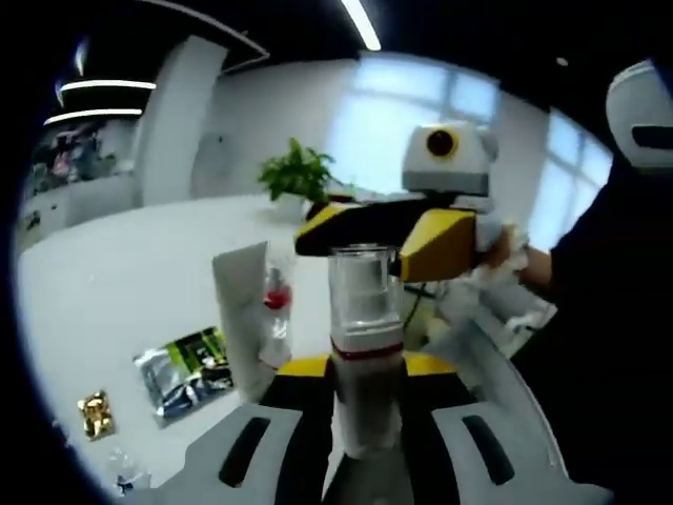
From the camera's viewpoint, the closer of the spot at pixel [287, 357] and the spot at pixel [481, 101] is the spot at pixel [287, 357].
Weighing the spot at pixel [481, 234] against the spot at pixel [284, 98] for camera distance, the nearer is the spot at pixel [481, 234].
The spot at pixel [238, 192] appears at a camera distance of 2.49 m.
The spot at pixel [380, 161] and the spot at pixel [453, 173] differ in depth, and the closer of them is the spot at pixel [453, 173].
The distance separating the spot at pixel [380, 161] and the spot at pixel [287, 357] is roughly 2.22 m.
